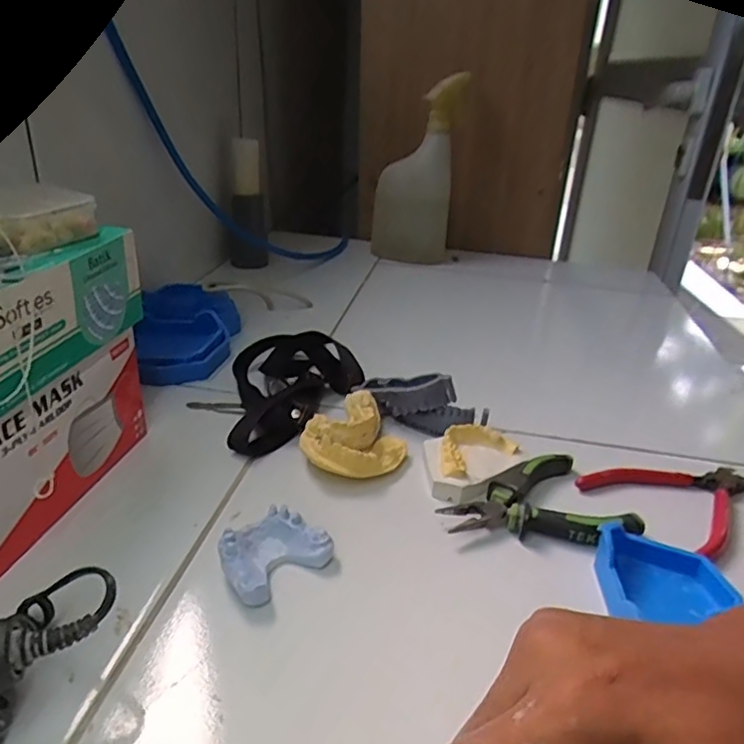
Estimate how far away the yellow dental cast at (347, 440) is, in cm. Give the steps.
Opposite edges: (346, 396), (397, 468)
Physical size parallel to the image plane ~ 6.2 cm
Apparent size = sqrt((397 - 346)**2 + (468 - 396)**2) = 88 px
Focal length ~ 590 px
Distance = focal length * physical size / apparent size = 590 * 6.2 / 88 = 41.6 cm
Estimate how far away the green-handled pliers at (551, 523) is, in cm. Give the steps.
Opposite edges: (436, 510), (645, 529)
Physical size parallel to the image plane ~ 12.8 cm
Apparent size = sqrt((645 - 436)**2 + (529 - 510)**2) = 210 px
Distance = focal length * physical size / apparent size = 590 * 12.8 / 210 = 36.0 cm
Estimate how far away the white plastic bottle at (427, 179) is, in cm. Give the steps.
Opposite edges: (452, 74), (423, 264)
Physical size parallel to the image plane ~ 26.2 cm
Apparent size = sqrt((452 - 423)**2 + (264 - 74)**2) = 192 px
Distance = focal length * physical size / apparent size = 590 * 26.2 / 192 = 80.5 cm
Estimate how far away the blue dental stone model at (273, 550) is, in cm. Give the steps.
Opposite edges: (230, 588), (324, 530)
Physical size parallel to the image plane ~ 5.9 cm
Apparent size = sqrt((324 - 230)**2 + (588 - 530)**2) = 110 px
Distance = focal length * physical size / apparent size = 590 * 5.9 / 110 = 31.6 cm
